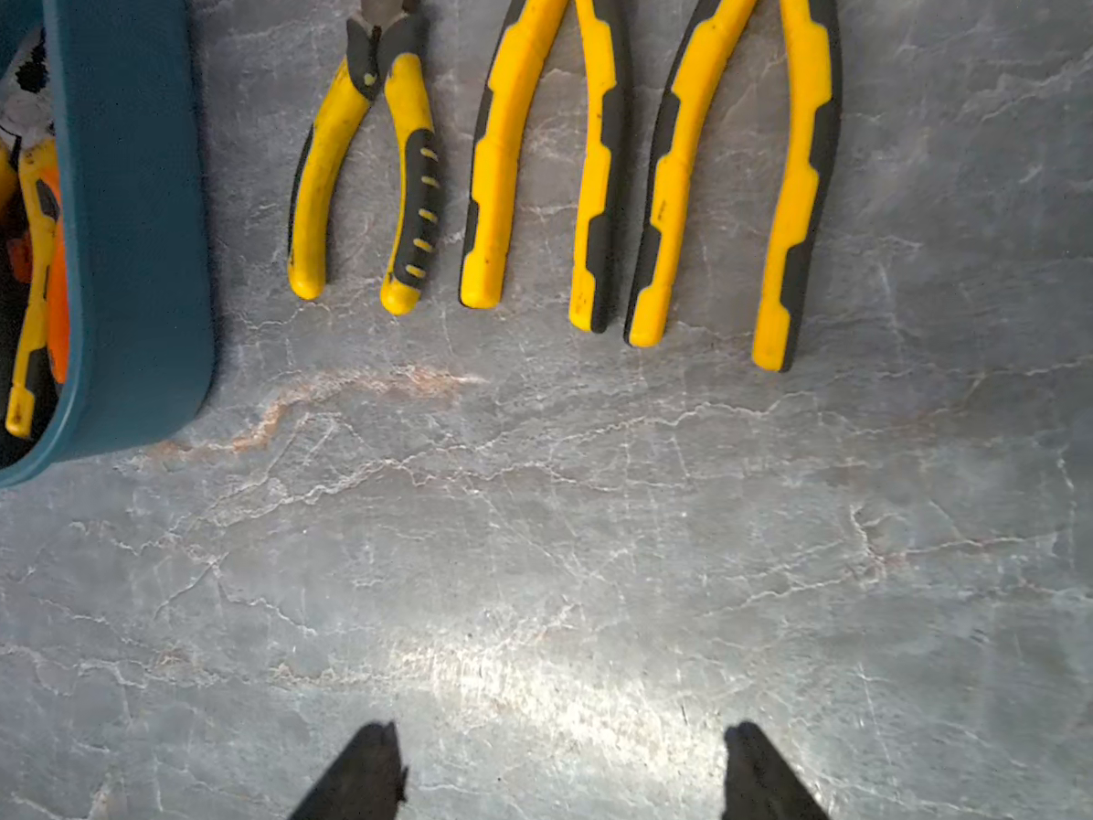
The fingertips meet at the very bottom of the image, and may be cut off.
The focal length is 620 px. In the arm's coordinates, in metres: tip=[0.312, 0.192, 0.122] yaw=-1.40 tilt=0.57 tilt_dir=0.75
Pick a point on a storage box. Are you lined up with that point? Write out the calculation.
Storage box: at (133, 166)
Where the gripper would land: (668, 585)
Offset right in the picture ≈ -0.190 m
Offset up in the picture ≈ 0.134 m
Picture right, in the arm's axes = (cos(yaw), sin(yaw)) = (cos(-1.40), sin(-1.40)) = (0.170, -0.985)
Picture up, in the arm's axes = (-sin(yaw), cos(yaw)) = (0.985, 0.170)
Move = offset right * picture right + offset up * picture up = -0.190 * (0.170, -0.985) + 0.134 * (0.985, 0.170) = (0.100, 0.210) m
New position = tip + move = (0.312, 0.192) + (0.100, 0.210) = (0.412, 0.402) m
Length of the move = sqrt(0.100^2 + 0.210^2) = 0.233 m
Lined up (within 0.02 m)? 0.233 >= 0.02, so no
